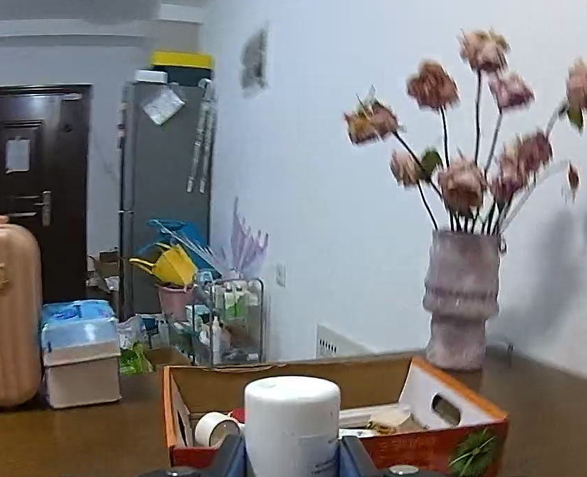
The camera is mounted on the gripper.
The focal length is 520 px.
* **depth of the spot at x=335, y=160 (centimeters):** 179
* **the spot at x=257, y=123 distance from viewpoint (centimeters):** 255
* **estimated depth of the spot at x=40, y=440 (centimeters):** 52
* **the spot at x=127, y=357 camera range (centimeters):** 266
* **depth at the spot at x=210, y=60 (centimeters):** 336
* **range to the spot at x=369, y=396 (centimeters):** 66
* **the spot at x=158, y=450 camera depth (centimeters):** 52
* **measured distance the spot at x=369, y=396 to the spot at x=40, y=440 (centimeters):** 42
